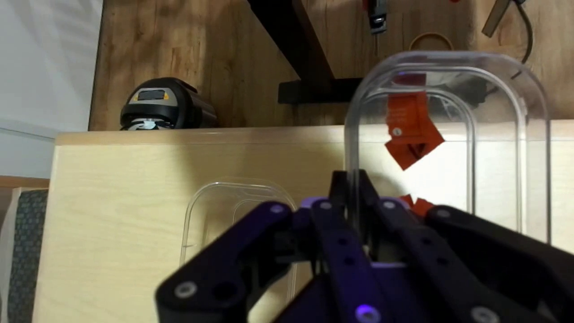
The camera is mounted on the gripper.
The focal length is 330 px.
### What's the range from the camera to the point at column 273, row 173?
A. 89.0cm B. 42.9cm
B. 42.9cm

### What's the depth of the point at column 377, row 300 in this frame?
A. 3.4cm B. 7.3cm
B. 7.3cm

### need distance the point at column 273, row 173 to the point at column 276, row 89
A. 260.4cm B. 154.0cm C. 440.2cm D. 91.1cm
D. 91.1cm

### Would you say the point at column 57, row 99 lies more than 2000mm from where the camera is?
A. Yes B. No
B. No

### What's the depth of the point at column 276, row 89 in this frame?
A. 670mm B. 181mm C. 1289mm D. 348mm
C. 1289mm

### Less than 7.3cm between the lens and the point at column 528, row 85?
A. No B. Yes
A. No

